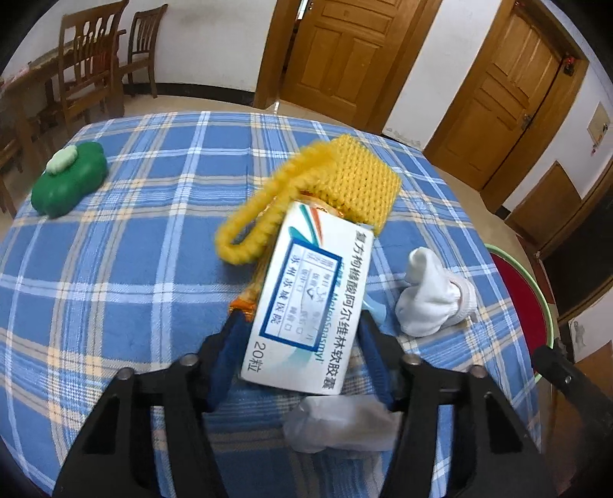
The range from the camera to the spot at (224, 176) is 7.4 inches.
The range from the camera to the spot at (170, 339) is 4.2 inches.
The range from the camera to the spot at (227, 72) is 52.3 inches.
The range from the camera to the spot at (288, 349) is 3.8 inches.
